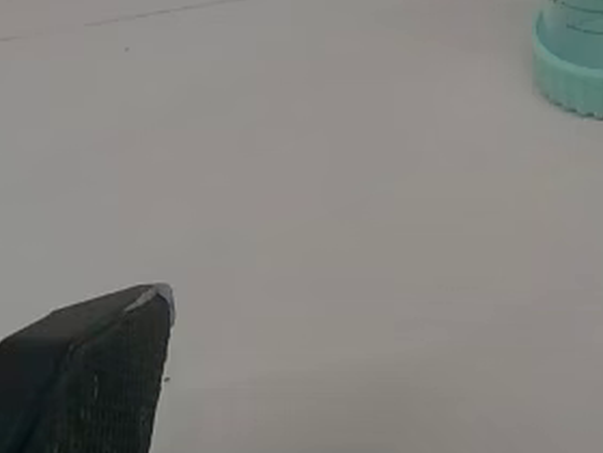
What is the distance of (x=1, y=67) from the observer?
23.3 cm

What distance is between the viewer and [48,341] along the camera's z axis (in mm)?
79

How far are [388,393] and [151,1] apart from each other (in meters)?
0.156

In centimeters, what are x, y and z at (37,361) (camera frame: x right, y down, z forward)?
(-2.3, 1.2, 7.6)

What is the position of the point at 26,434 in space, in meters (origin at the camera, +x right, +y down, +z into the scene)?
(-0.021, 0.016, 0.068)

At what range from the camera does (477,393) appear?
0.382ft

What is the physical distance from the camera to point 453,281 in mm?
138

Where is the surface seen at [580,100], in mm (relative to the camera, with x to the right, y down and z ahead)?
(54, -24, 159)

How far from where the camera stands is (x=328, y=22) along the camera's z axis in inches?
8.05

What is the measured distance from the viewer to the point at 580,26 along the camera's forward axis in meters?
0.155

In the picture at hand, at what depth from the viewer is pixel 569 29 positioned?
0.516 ft

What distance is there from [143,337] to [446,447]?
43 millimetres

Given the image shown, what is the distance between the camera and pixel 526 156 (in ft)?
0.519

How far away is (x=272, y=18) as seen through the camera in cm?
21.3
